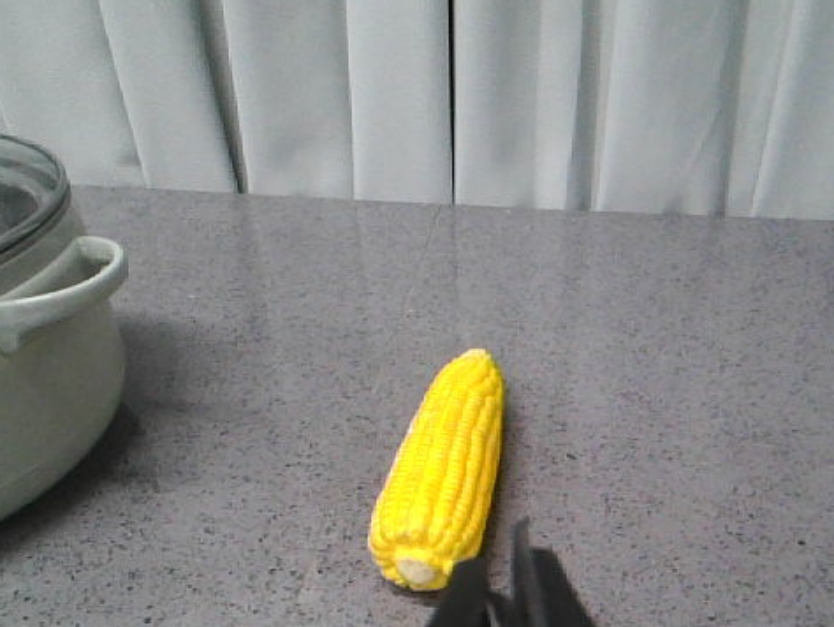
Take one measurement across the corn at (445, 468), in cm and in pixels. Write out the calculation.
True span ≈ 4.8 cm
Edge pixels: (396, 457), (493, 479)
Span in the image = √((493 − 396)² + (479 − 457)²) = 99 px
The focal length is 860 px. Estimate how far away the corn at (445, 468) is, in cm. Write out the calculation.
Depth = focal length × true span ÷ span in the image = 860 × 4.8 ÷ 99 = 41.7 cm
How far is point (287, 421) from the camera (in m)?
0.508
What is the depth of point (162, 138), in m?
0.772
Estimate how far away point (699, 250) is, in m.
0.711
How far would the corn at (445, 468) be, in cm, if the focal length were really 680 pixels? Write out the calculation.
Depth = focal length × true span ÷ span in the image = 680 × 4.8 ÷ 99 = 33.0 cm
